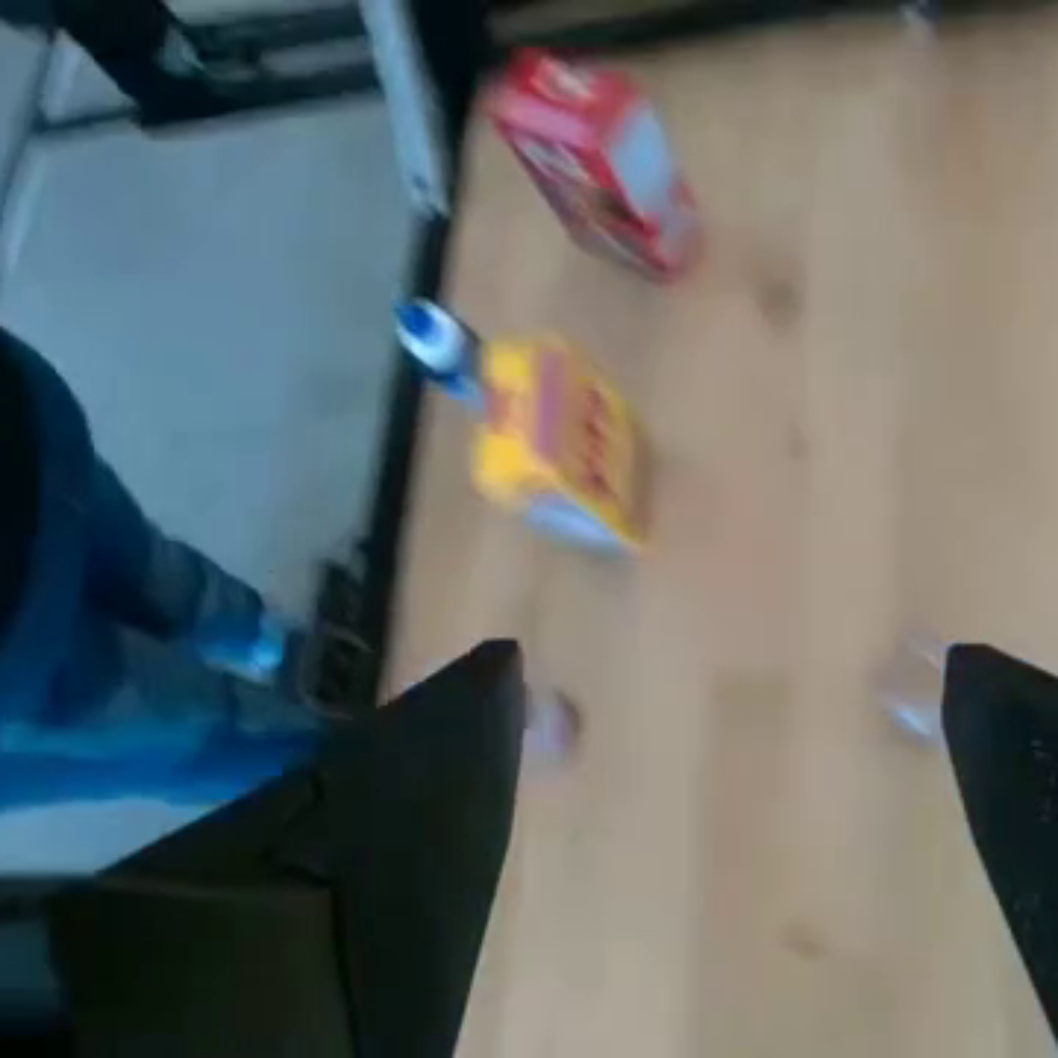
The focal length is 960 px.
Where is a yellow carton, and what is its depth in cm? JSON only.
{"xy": [556, 468], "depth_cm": 41.8}
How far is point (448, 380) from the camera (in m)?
0.511
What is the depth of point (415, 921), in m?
0.072
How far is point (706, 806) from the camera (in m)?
0.472
